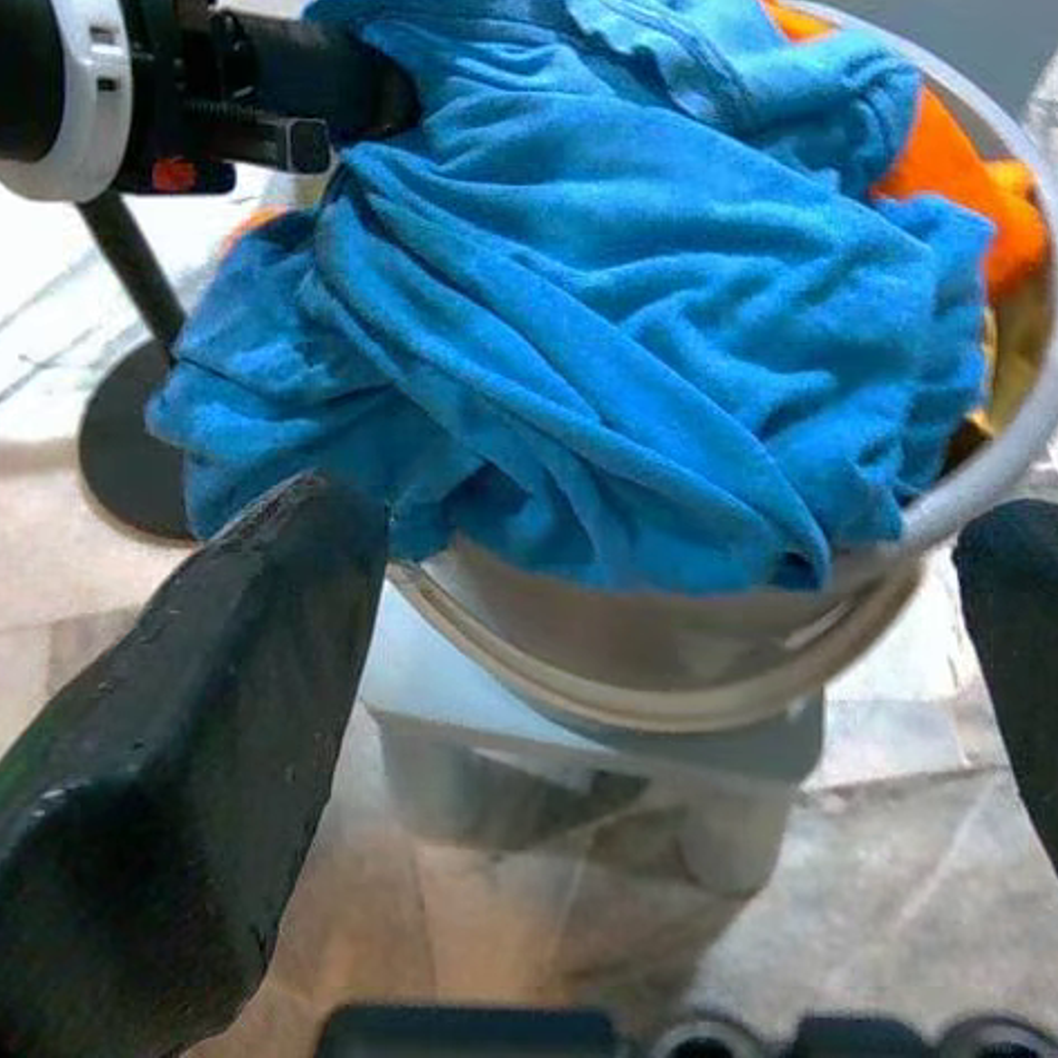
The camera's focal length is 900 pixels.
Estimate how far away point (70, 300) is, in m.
1.082
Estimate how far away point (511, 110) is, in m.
0.260
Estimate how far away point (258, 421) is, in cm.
27.2
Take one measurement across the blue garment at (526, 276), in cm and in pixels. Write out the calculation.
Physical span ≈ 23.4 cm
Edge pixels: (227, 259), (981, 304)
Span in pixels = √((981 − 227)² + (304 − 259)²) = 755 px
